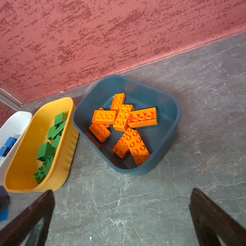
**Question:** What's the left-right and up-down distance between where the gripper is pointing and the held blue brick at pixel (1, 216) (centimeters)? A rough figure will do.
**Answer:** Left 17cm, down 12cm.

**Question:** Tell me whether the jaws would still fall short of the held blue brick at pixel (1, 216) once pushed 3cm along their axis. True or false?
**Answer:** True.

